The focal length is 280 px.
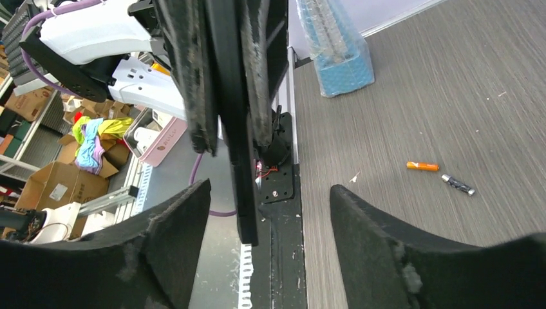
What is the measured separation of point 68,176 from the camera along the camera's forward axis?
2275mm

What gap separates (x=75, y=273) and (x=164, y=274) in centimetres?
3.9

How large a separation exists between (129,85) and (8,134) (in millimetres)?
3513

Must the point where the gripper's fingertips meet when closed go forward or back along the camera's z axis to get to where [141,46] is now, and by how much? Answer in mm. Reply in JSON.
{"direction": "forward", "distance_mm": 162}

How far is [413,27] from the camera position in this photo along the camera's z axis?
21.36 inches

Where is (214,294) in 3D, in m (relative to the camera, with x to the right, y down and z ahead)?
(-0.111, 0.254, 0.506)

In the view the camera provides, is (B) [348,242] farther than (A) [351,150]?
No

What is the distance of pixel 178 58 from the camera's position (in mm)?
97

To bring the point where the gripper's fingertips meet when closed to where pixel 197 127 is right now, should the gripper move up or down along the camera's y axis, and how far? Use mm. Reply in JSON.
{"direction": "up", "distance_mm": 26}

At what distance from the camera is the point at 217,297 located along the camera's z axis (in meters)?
0.50

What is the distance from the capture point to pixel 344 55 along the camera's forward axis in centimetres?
49.2

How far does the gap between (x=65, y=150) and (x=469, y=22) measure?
327.7cm

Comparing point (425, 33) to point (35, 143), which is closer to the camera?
point (425, 33)

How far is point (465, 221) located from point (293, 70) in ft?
1.56

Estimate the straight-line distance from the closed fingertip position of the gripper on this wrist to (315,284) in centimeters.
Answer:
33.3

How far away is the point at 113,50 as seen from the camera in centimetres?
33.6

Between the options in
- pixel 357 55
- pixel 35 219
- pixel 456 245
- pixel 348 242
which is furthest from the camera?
pixel 35 219

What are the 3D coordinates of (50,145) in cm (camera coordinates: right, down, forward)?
(-255.7, -11.7, 314.4)

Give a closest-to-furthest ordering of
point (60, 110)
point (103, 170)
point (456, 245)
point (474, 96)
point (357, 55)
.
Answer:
1. point (456, 245)
2. point (474, 96)
3. point (357, 55)
4. point (103, 170)
5. point (60, 110)

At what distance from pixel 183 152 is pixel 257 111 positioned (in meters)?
0.71

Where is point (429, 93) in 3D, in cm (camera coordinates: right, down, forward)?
(25.9, -10.3, 46.2)

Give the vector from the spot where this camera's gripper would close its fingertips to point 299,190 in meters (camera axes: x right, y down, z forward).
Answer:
(0.049, 0.048, 0.363)

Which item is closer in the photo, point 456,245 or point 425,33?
point 456,245

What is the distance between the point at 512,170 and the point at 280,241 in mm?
348

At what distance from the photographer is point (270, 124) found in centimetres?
9.8

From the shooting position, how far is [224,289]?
50.0 cm

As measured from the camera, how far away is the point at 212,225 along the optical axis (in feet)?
1.91
